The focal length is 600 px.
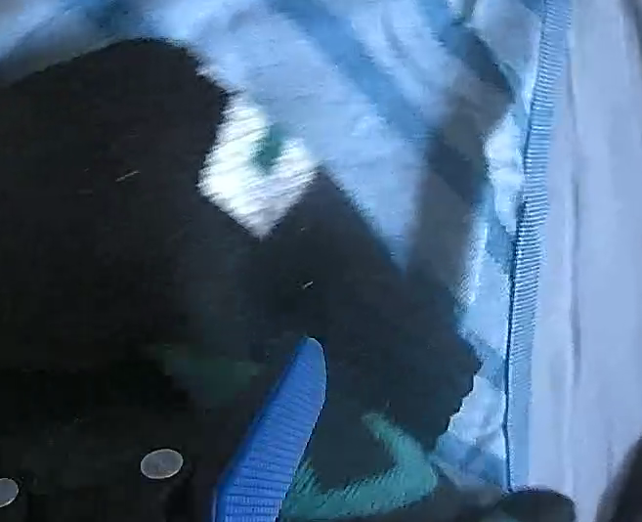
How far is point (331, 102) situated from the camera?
171mm

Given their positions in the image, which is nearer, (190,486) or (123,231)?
(190,486)

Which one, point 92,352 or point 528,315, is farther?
point 528,315

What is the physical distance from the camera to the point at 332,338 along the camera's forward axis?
0.18 meters

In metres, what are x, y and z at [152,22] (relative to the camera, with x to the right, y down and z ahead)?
(-0.048, -0.060, 0.148)

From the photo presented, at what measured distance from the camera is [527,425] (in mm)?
217

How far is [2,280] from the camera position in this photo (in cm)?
14.2

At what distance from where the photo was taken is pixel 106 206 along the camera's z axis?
150 mm

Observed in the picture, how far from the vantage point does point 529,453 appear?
221mm

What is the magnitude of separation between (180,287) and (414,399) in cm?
8.5

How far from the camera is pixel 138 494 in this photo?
0.08 m

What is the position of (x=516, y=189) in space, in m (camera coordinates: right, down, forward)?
(0.066, -0.024, 0.197)

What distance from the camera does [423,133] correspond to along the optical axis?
18.2 centimetres

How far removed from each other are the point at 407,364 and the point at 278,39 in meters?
0.11

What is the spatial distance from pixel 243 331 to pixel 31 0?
0.352 ft

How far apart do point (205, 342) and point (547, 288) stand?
0.411 ft

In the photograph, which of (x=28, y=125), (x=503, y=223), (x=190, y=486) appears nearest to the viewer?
(x=190, y=486)

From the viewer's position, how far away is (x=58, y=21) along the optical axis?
0.466ft

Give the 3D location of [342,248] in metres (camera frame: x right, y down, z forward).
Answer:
(0.006, -0.004, 0.178)

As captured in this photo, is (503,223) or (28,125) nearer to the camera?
(28,125)

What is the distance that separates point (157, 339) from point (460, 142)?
11.1 cm

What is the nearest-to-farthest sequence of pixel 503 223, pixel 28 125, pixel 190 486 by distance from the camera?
pixel 190 486 → pixel 28 125 → pixel 503 223

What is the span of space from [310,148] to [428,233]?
0.05 metres
